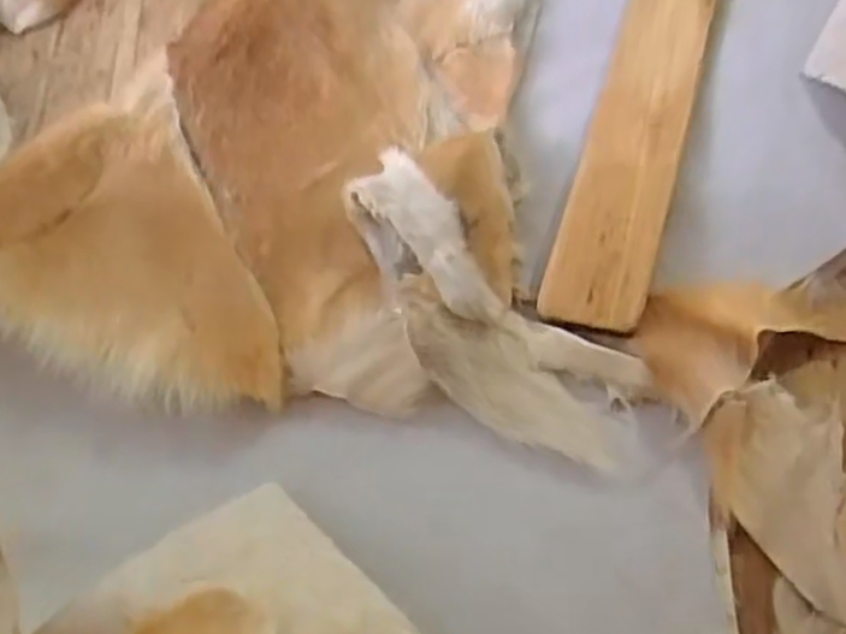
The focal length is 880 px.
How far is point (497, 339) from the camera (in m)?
0.426
